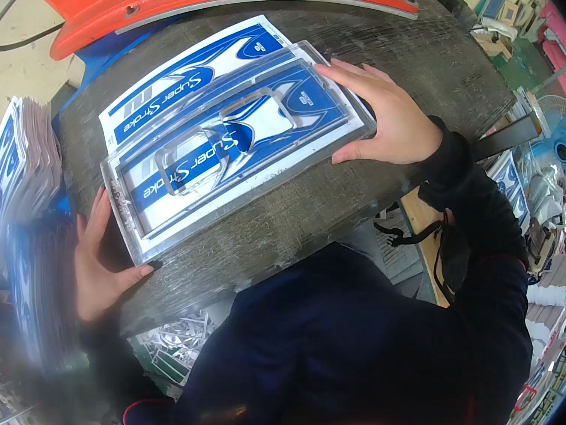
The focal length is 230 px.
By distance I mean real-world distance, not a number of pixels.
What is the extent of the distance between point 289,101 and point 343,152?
0.089m

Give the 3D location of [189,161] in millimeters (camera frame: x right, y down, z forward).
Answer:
(-109, -60, 251)

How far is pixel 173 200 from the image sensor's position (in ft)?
0.790

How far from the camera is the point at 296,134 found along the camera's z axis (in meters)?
0.243

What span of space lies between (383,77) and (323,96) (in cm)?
8.5

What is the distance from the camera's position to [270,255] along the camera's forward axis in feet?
0.807

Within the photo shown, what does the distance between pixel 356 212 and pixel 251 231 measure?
11.8 cm

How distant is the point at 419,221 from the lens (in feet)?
1.908

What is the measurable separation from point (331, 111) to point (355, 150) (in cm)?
5.9

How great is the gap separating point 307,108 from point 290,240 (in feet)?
0.493

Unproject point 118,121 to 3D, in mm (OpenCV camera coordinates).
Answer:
(-240, -134, 255)

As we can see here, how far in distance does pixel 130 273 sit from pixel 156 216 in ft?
0.249

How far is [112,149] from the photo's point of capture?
0.252 metres

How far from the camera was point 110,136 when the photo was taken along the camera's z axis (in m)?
0.254

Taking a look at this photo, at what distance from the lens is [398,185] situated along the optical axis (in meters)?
0.249

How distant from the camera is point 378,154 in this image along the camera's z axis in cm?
22.6

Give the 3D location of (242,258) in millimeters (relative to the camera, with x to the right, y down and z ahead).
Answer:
(-43, 50, 246)

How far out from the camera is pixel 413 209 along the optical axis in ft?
1.909
